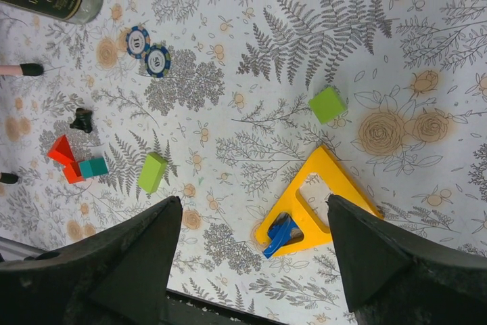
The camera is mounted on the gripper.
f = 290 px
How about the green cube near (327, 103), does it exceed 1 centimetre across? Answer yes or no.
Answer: yes
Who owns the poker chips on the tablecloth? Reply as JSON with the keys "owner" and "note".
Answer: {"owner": null, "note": "The photo can't show who owns the poker chips."}
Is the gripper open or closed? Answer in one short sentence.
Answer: The gripper is open.
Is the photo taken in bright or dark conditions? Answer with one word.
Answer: Bright
